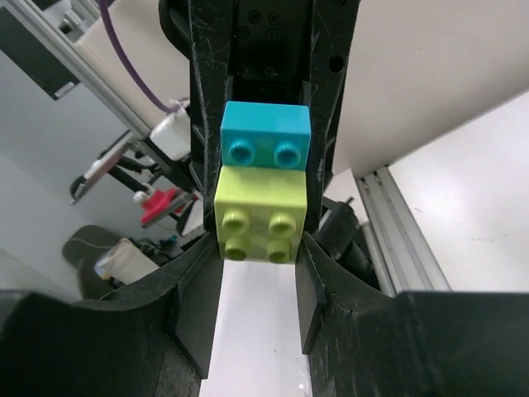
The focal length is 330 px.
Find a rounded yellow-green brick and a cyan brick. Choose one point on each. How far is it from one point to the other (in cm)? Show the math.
Rounded yellow-green brick: pixel (278, 250), depth: about 12.3 cm
Cyan brick: pixel (263, 136), depth: about 10.5 cm
Difference across the image: about 4.0 cm
Depth difference = 12.3 - 10.5 = 1.8 cm
Straight-line distance = sqrt(difference across the image^2 + depth difference^2) = sqrt(4.0^2 + 1.8^2) = 4.4 cm
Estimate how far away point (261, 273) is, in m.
0.682
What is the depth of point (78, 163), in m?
2.381
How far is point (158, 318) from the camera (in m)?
0.066
